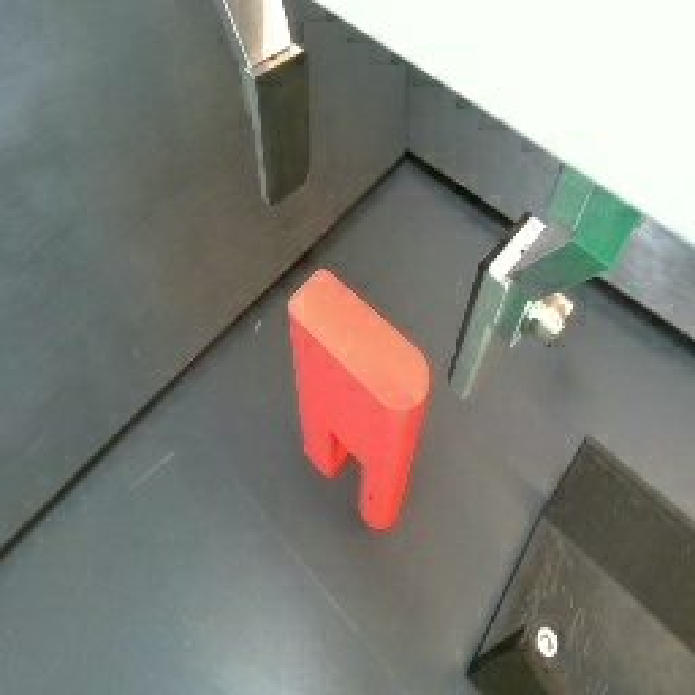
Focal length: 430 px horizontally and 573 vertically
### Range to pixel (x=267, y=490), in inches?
Pixel (x=267, y=490) sits about 9.7 in away.

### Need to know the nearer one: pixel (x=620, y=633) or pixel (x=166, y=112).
The nearer one is pixel (x=620, y=633).

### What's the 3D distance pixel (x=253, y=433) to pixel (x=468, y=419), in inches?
Straight line: 5.3 in.

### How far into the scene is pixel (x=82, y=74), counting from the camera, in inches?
About 9.4 in from the camera.

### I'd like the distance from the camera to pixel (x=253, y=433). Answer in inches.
It's 10.4 in away.

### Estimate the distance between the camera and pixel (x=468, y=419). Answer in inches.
Approximately 10.5 in.

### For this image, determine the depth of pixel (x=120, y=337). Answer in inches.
The depth is 10.0 in.

